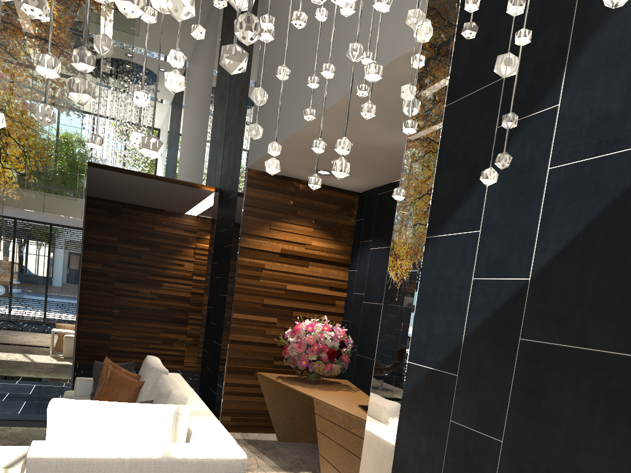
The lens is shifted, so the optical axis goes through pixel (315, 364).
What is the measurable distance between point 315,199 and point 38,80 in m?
2.88

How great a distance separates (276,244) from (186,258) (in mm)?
4298

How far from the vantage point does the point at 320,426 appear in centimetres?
436

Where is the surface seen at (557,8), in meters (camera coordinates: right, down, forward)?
(0.79, -1.17, 1.74)

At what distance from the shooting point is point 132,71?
6.14 meters

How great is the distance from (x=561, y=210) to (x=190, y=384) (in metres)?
7.36

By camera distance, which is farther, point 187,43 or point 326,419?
point 187,43

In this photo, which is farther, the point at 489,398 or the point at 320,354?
the point at 320,354

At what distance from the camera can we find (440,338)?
7.19 feet

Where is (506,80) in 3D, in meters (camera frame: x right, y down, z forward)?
(0.70, -1.04, 1.94)

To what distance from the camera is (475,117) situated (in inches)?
82.3

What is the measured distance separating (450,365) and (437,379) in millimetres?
96

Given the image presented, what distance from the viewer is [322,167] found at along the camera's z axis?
198 inches

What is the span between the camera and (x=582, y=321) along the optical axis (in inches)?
61.4

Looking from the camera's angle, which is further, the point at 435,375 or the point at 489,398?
the point at 435,375

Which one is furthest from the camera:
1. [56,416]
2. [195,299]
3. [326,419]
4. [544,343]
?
[195,299]

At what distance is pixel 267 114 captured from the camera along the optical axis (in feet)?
16.0

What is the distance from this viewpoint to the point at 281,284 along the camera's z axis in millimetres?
5756

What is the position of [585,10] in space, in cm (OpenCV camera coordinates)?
(83, -109, 164)

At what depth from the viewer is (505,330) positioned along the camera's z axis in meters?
1.85

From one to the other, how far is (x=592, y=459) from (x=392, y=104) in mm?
2643

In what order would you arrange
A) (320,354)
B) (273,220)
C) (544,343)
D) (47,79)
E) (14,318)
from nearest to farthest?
(47,79), (544,343), (320,354), (273,220), (14,318)

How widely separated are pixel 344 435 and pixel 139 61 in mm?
5109
